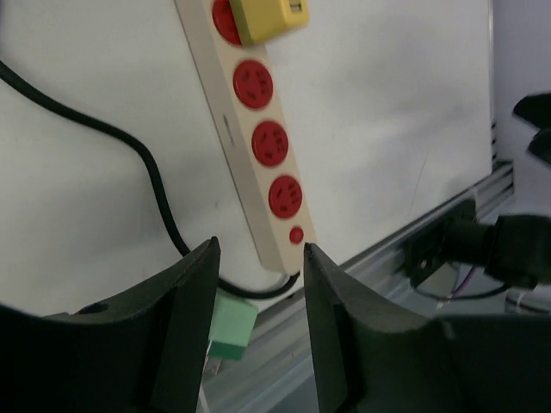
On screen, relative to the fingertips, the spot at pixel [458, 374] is lower.
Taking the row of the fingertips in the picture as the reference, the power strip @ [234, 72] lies above it.
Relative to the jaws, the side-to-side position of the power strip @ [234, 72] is 2.3 cm to the left.
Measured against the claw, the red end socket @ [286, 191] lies right.
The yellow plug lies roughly 15.1 cm from the fingertips.
